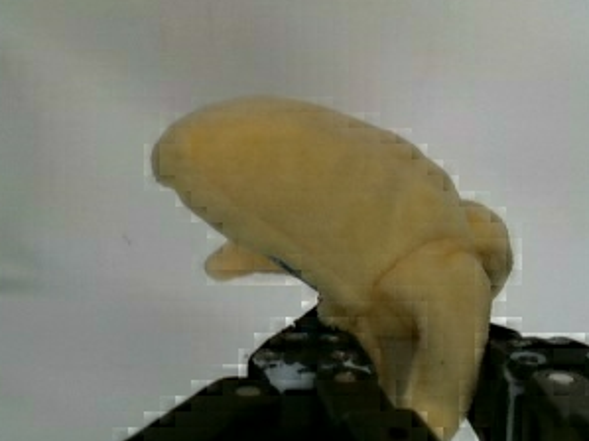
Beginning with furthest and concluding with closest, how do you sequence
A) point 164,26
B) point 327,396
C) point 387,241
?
point 164,26
point 387,241
point 327,396

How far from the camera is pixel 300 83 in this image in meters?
0.301

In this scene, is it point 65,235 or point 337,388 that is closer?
point 337,388

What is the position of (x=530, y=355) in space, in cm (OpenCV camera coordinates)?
(5.1, 2.9, 13.3)

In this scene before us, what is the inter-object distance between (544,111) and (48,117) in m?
0.248

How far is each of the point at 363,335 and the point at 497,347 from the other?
0.034 meters

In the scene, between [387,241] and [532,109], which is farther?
[532,109]

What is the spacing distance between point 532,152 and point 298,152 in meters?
0.192

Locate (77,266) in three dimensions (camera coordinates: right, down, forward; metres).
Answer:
(-0.108, 0.023, 0.299)

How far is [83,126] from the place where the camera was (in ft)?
0.972

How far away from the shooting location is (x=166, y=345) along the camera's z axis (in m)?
0.298

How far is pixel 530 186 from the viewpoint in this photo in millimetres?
311

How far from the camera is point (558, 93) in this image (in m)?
0.313

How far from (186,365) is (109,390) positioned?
39 millimetres

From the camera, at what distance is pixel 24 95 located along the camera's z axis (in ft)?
0.961

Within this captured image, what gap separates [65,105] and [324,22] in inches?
5.24

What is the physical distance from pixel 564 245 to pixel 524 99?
76 mm

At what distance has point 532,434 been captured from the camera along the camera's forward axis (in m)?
0.121

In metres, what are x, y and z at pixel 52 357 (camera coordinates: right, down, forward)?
(-0.119, 0.067, 0.294)

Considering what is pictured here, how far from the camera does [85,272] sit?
0.981 feet

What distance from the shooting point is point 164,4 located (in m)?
0.291

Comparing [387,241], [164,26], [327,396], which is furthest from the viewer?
[164,26]
